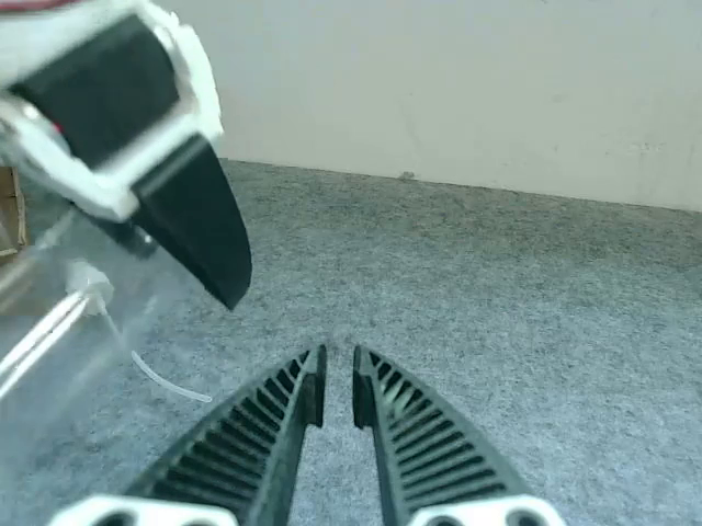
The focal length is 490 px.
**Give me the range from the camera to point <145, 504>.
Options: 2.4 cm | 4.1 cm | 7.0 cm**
7.0 cm

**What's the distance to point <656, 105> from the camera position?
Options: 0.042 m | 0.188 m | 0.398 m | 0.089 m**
0.398 m

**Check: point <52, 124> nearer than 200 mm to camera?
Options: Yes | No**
Yes

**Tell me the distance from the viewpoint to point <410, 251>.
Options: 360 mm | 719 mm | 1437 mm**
360 mm

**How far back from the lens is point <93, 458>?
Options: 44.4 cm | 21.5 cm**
21.5 cm

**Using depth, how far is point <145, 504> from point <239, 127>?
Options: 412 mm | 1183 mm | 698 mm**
412 mm

